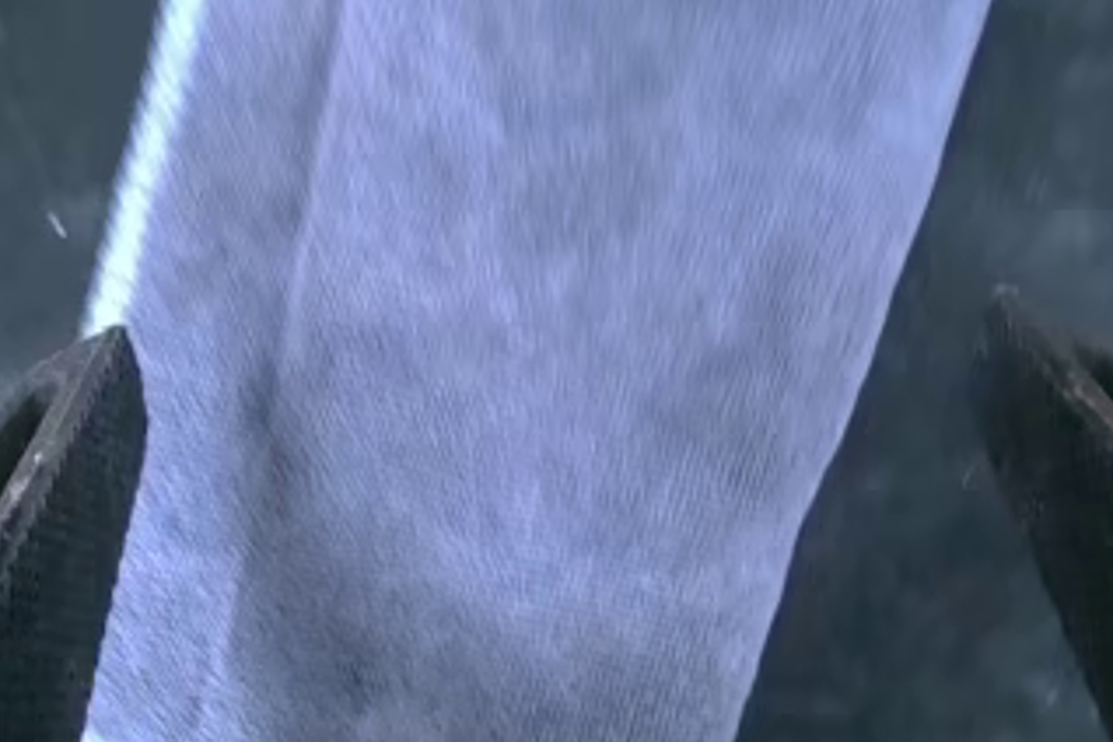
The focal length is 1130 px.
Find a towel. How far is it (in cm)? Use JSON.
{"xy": [572, 180], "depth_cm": 14.3}
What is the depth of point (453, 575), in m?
0.152
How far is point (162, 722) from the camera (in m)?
0.162
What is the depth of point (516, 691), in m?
0.153
